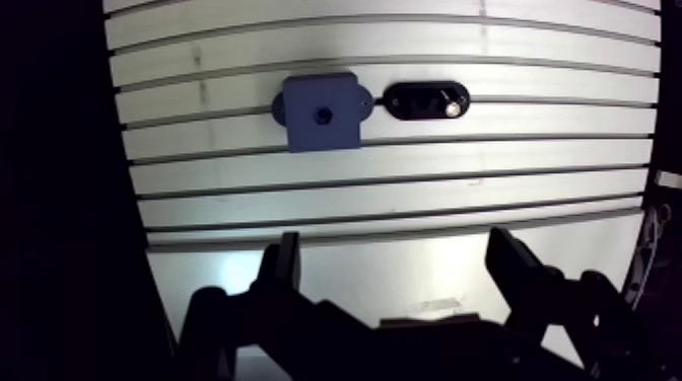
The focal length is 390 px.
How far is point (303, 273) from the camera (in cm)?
52.3
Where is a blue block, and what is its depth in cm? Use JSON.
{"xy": [321, 110], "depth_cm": 39.1}
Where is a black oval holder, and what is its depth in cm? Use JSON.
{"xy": [411, 100], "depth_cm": 43.8}
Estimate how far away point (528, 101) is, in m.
0.452
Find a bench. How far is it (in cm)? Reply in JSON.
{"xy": [406, 193], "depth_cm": 49.4}
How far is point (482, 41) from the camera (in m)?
0.420
